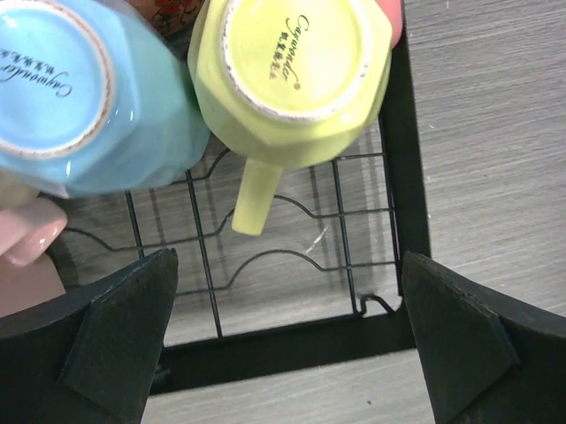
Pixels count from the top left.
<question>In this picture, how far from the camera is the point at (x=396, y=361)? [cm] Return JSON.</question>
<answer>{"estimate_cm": 28.4}</answer>
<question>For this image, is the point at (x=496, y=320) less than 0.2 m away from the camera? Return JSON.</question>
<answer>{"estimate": true}</answer>
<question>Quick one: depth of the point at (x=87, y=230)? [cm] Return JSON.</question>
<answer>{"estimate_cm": 25.3}</answer>
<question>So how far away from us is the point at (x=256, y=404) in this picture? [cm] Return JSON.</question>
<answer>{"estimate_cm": 27.9}</answer>
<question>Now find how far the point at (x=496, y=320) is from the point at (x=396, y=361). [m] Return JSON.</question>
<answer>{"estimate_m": 0.226}</answer>
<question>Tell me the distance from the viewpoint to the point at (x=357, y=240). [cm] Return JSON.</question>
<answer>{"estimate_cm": 27.0}</answer>
